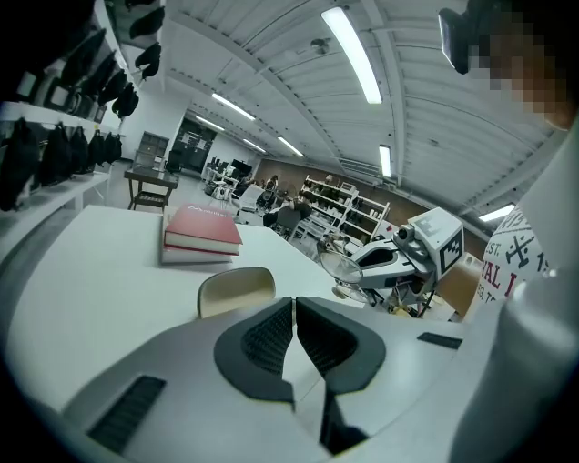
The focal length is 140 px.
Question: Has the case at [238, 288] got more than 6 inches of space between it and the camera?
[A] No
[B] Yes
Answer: B

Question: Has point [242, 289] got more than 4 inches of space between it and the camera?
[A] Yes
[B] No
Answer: A

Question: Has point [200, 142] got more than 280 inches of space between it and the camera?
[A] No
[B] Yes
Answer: A

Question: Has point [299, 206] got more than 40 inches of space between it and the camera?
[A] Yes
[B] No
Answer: A

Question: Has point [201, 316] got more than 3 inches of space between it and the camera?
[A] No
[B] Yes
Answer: B

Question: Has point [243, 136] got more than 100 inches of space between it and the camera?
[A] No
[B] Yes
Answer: B

